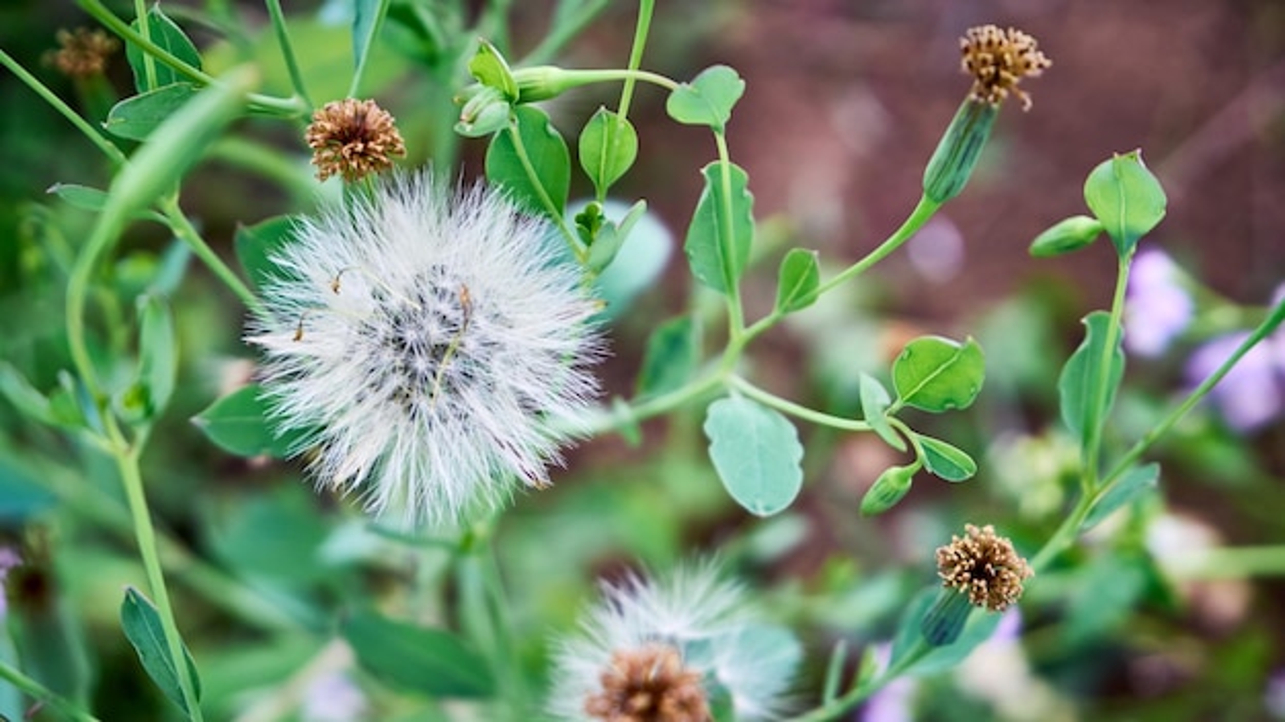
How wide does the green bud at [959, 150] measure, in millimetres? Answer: ~5 millimetres
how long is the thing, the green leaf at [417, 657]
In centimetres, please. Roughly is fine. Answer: ~3 centimetres
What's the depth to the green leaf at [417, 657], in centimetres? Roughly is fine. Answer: ~33 centimetres
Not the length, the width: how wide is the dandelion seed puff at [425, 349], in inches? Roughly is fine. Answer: ~2 inches
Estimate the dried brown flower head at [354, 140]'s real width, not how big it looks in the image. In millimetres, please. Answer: ~12 millimetres
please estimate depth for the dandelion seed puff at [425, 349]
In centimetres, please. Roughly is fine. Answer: ~27 centimetres
